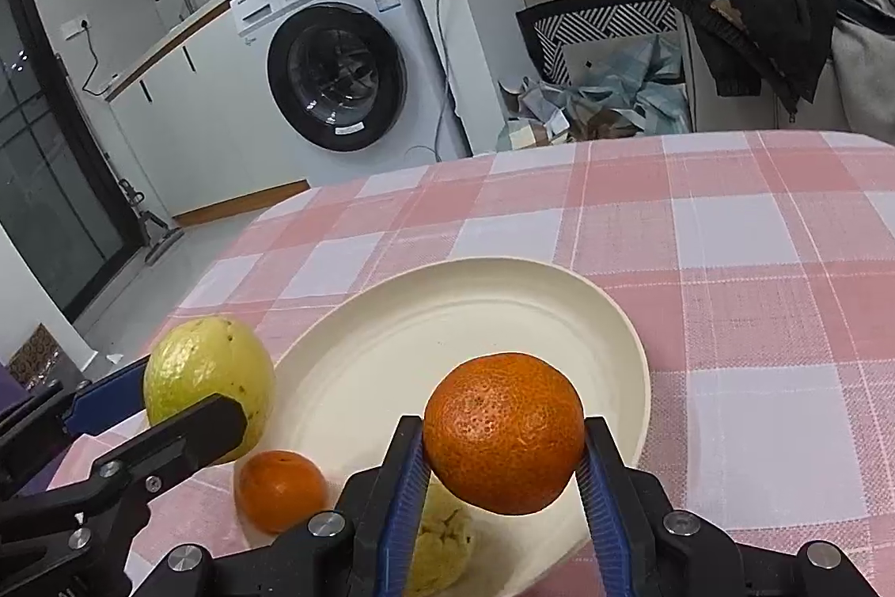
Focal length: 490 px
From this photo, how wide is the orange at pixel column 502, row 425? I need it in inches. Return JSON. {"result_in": 1.5}
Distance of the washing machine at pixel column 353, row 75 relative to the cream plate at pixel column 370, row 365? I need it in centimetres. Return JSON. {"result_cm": 161.9}
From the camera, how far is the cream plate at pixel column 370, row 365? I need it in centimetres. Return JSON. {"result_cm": 27.4}
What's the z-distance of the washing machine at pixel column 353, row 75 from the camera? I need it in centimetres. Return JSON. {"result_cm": 154.6}
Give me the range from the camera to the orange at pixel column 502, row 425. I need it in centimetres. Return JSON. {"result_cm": 10.6}
